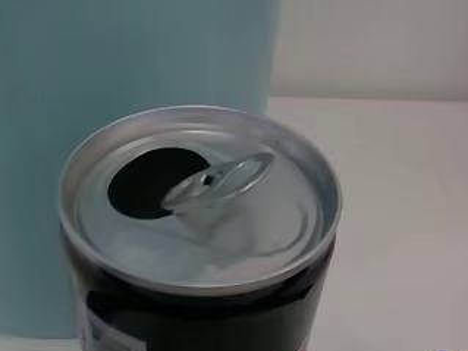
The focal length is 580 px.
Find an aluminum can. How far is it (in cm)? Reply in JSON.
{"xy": [201, 312], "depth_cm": 9.4}
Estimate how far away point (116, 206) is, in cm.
10.6
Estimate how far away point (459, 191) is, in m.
0.280
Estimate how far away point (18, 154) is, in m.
0.149
